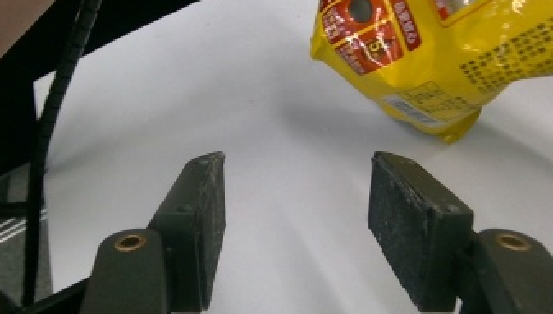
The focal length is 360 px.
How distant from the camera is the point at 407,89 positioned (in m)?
0.15

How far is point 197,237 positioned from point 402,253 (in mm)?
49

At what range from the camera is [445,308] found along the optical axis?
7.8 cm

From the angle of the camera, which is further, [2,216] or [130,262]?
[2,216]

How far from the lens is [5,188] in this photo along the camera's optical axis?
1.23m

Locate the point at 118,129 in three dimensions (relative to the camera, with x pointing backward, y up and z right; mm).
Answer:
(-271, 21, -121)

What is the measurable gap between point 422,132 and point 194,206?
0.16 metres

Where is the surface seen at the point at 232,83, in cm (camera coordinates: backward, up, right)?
(-27.7, 5.7, -3.5)

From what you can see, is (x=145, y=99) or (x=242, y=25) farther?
(x=242, y=25)

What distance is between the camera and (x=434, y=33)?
0.14 meters

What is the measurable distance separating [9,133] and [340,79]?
1.20 meters

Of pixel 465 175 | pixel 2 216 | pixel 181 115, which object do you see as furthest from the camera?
pixel 2 216

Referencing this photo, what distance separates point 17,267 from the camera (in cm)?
102.3

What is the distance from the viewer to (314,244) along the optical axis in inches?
7.02

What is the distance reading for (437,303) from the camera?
77 mm

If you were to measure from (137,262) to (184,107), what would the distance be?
0.718 feet

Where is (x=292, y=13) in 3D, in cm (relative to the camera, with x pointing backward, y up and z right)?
(-31.8, 12.7, 1.4)

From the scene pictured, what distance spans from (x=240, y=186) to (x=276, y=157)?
2.9 cm

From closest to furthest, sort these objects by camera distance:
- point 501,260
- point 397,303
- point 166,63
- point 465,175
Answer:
point 501,260, point 397,303, point 465,175, point 166,63

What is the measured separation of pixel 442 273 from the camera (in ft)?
0.25

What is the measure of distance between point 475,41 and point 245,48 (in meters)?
0.20

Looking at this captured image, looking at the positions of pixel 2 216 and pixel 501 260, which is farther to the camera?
pixel 2 216

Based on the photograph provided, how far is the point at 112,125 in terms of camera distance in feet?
0.90
